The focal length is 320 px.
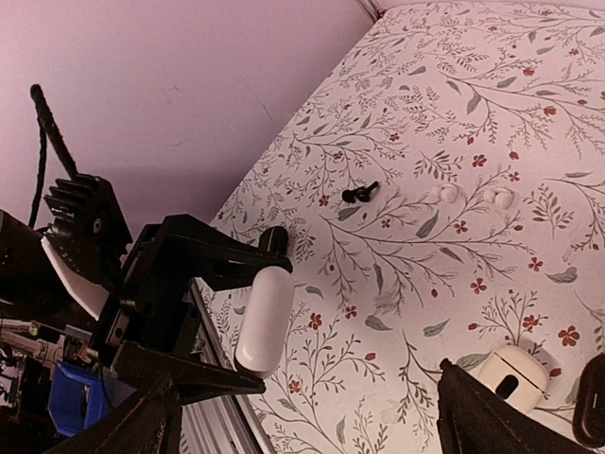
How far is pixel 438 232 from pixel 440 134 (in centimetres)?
13.0

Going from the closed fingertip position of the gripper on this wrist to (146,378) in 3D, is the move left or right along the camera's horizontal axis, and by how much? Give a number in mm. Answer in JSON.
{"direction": "left", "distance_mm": 81}

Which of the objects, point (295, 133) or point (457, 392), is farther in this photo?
point (295, 133)

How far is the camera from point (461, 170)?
1.023ft

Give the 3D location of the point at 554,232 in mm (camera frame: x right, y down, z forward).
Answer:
(216, 6, 220)

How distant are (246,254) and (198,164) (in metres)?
0.500

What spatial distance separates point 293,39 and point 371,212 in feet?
1.495

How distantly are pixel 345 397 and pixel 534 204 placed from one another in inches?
10.00

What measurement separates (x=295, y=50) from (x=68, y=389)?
1.032m

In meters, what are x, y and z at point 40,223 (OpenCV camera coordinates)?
(-0.547, -0.004, 0.514)

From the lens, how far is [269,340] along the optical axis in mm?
155

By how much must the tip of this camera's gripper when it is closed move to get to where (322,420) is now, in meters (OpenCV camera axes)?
(0.018, 0.141, 0.186)

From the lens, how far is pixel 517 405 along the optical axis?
16.7cm

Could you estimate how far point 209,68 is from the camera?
554 millimetres

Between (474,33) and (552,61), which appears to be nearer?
(552,61)

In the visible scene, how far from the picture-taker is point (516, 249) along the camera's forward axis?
0.784ft

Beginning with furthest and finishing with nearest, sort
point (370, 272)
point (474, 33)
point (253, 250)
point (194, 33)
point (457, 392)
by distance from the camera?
point (194, 33) > point (474, 33) > point (370, 272) > point (253, 250) > point (457, 392)

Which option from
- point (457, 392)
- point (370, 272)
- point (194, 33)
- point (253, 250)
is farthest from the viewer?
point (194, 33)

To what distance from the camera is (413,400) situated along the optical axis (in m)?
0.237

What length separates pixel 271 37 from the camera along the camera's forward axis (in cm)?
58.1

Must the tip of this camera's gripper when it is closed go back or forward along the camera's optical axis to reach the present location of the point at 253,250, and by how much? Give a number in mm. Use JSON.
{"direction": "forward", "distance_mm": 94}

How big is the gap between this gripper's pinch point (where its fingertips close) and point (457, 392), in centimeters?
4.6

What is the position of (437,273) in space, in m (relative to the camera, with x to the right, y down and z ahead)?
(0.125, 0.045, 0.282)

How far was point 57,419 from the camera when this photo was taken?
0.524m

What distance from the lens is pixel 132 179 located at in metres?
0.573

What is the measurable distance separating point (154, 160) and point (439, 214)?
52.4cm
